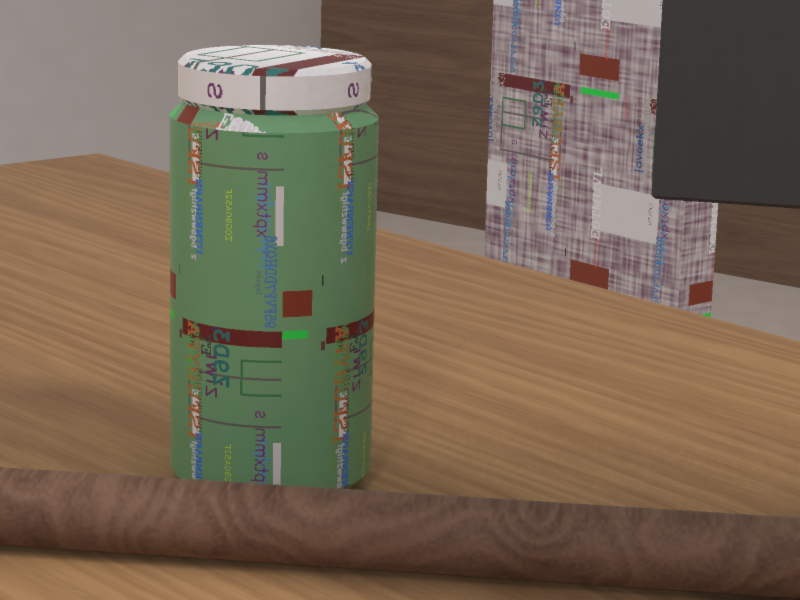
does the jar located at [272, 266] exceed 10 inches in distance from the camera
yes
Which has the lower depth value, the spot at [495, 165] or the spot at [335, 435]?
the spot at [335, 435]
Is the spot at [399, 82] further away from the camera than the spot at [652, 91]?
yes
